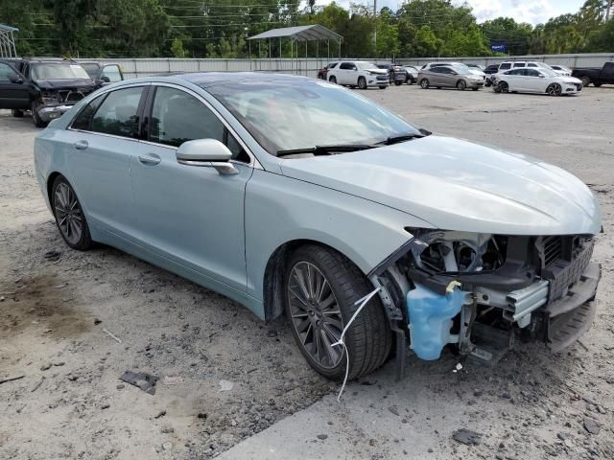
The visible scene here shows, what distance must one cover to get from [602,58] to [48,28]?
56.3m

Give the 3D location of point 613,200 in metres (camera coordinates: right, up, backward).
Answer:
(3.83, 0.37, -6.48)

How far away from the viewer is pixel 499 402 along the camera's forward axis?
9.03 feet

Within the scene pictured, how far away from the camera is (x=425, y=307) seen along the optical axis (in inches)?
95.3

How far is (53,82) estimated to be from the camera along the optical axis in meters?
15.5

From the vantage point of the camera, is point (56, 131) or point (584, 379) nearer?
point (584, 379)

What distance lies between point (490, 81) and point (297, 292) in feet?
119

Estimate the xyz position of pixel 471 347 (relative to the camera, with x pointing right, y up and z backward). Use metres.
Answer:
(0.83, -0.59, -2.61)

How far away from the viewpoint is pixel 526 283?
8.02 ft

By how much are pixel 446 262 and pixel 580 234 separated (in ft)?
2.40

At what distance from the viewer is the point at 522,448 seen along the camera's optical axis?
95.3 inches

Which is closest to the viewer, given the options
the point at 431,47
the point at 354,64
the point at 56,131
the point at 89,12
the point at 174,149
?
the point at 174,149

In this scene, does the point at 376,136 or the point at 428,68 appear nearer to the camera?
the point at 376,136

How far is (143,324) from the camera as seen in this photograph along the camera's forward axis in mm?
3713

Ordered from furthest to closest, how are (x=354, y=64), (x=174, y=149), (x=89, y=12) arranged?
(x=89, y=12), (x=354, y=64), (x=174, y=149)

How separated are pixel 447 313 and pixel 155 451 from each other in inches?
60.3

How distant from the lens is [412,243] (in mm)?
2410

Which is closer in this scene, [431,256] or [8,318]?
[431,256]

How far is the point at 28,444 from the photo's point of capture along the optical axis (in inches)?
100

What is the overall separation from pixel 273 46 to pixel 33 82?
2283 inches

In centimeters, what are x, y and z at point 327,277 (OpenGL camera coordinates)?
(11, -25, -272)

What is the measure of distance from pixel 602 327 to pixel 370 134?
79.8 inches

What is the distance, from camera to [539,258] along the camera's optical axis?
2.56 metres
